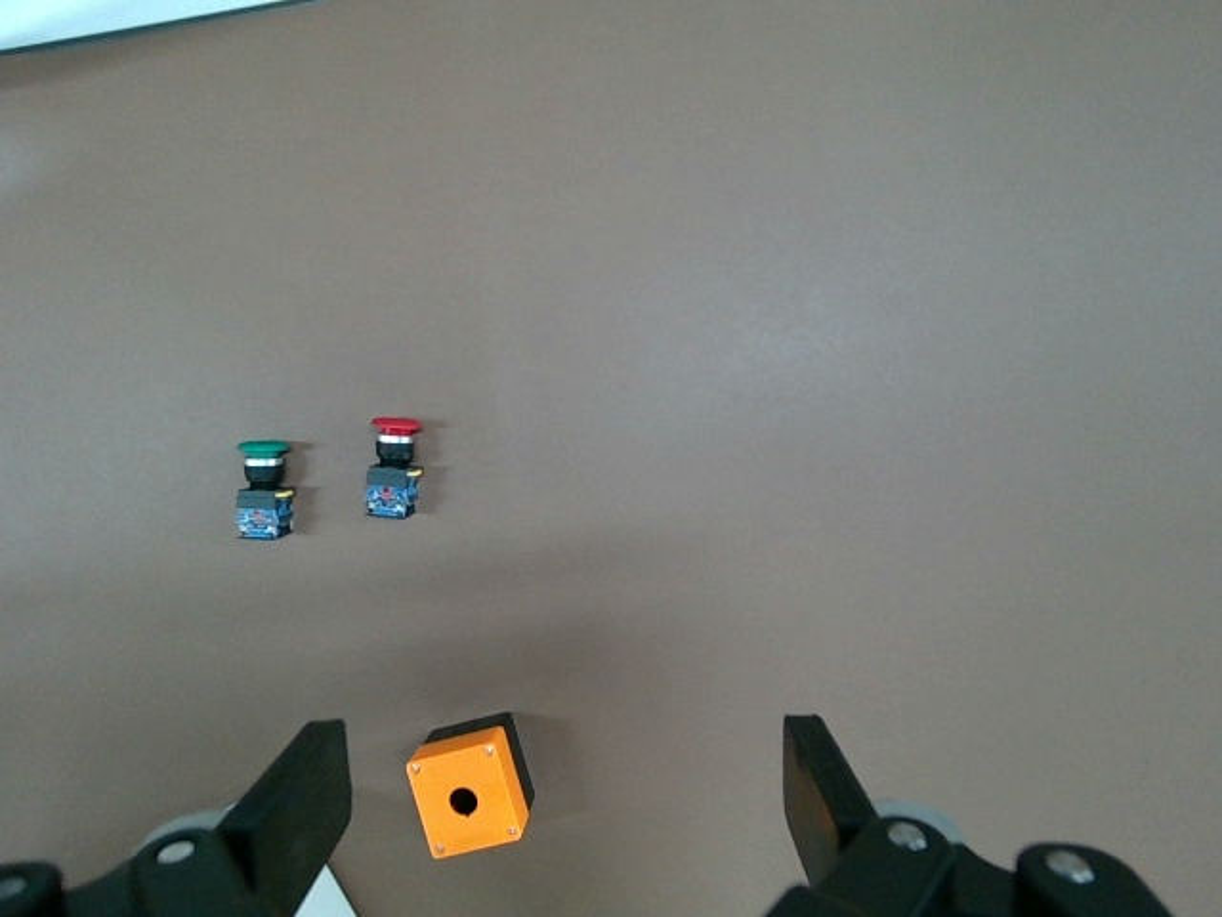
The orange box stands 2.5 in high.
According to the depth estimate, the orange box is 21.8 in from the camera.
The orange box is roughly 3.4 in across.
